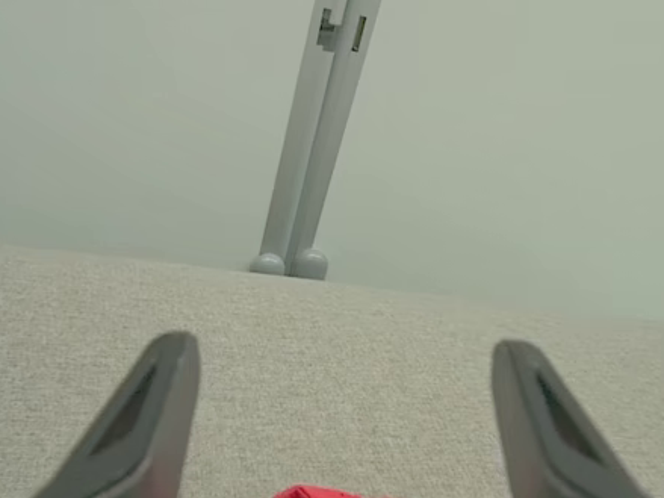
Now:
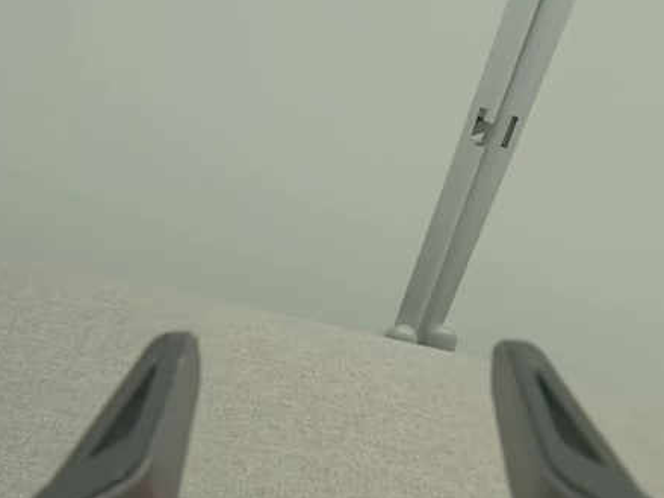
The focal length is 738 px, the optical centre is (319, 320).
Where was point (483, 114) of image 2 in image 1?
[327, 15]
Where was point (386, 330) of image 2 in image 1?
[250, 263]
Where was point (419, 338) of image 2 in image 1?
[287, 267]
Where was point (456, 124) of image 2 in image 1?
[301, 30]
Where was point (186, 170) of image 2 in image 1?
[0, 101]
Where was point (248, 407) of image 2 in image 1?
[55, 372]
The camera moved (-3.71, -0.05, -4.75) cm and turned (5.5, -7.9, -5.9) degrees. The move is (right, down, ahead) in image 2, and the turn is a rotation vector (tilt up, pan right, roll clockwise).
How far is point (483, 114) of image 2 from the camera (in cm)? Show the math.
Match in image 1: (327, 15)
Lens distortion: small
Corrected for the turn = (327, 15) rotated by (-5.5, 7.9, 5.9) degrees = (455, 99)
Parallax in x = 455 - 483 = -28 px
Pixels from centre = 455 - 319 = 136 px
Depth = (focal length · move right - pixels from centre · move ahead) / parallax = (738 · (-3.71) - 136 · (-4.75)) / (-28) = (-2737.98 - (-646)) / (-28) = -2091.98 / (-28) = 74.7 cm
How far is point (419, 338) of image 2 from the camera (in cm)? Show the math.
Match in image 1: (287, 267)
Lens distortion: small
Corrected for the turn = (287, 267) rotated by (-5.5, 7.9, 5.9) degrees = (391, 340)
Parallax in x = 391 - 419 = -28 px
Pixels from centre = 391 - 319 = 72 px
Depth = (focal length · move right - pixels from centre · move ahead) / parallax = (738 · (-3.71) - 72 · (-4.75)) / (-28) = (-2737.98 - (-342)) / (-28) = -2395.98 / (-28) = 85.6 cm
